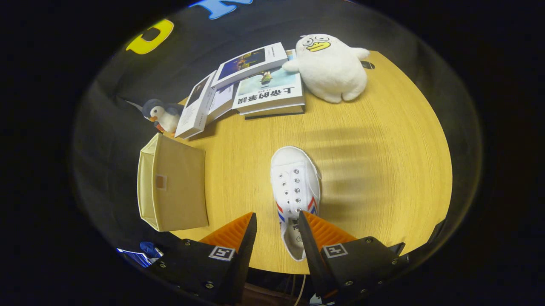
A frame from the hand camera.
Prompt: So how far is the surface at [272, 102] from the white canvas shoe @ [295, 187]? No need to be exact.
Response: 199 millimeters

Prompt: Estimate the distance between the camera and the small plush penguin @ [162, 114]. No need to be exact.
Response: 373 millimeters

Prompt: Estimate the camera's range to the white plush duck @ [330, 66]. No need to be exact.
Response: 189 millimeters

